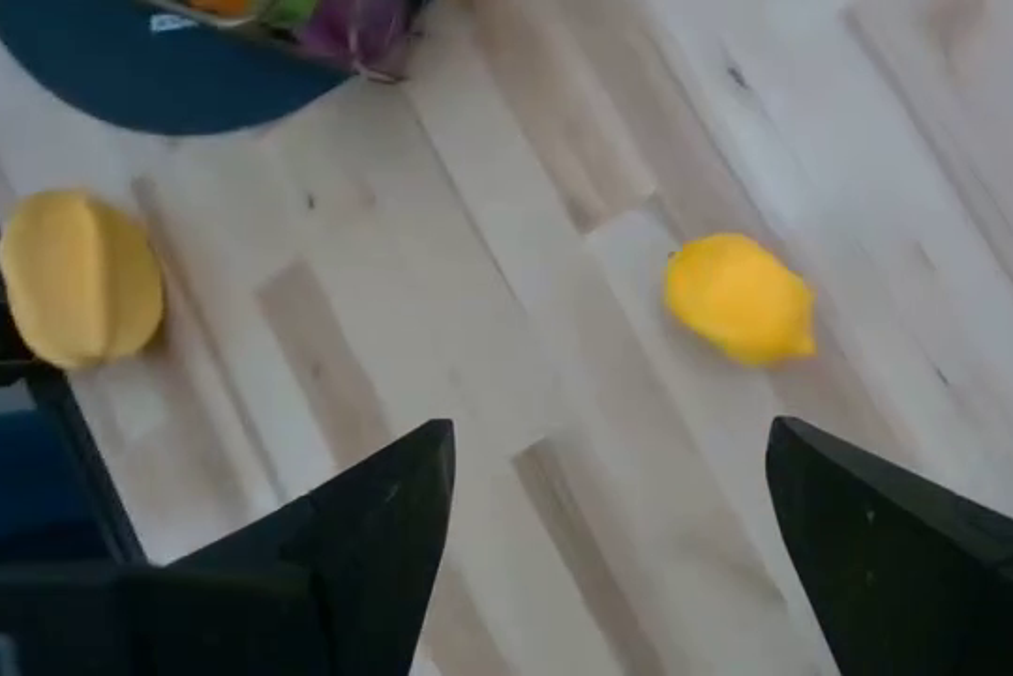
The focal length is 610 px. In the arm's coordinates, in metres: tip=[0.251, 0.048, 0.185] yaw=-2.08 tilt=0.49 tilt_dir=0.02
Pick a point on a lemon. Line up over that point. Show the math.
Lemon: pixel (738, 297)
Spot straight below the gripper: (681, 401)
Gap right in the image ≈ 0.026 m
Gap up in the image ≈ 0.044 m
Image right, in the arm's axes = (cos(yaw), sin(yaw)) = (cos(-2.08), sin(-2.08)) = (-0.487, -0.873)
Image up, in the arm's axes = (-sin(yaw), cos(yaw)) = (0.873, -0.487)
Move = gap right × image right + gap up × image up = 0.026 × (-0.487, -0.873) + 0.044 × (0.873, -0.487) = (0.026, -0.044) m
New position = tip + move = (0.251, 0.048) + (0.026, -0.044) = (0.277, 0.004) m
Length of the move = √(0.026² + (-0.044)²) = 0.051 m
Lined up before the move (within 0.02 m)? 0.051 ≥ 0.02, so no
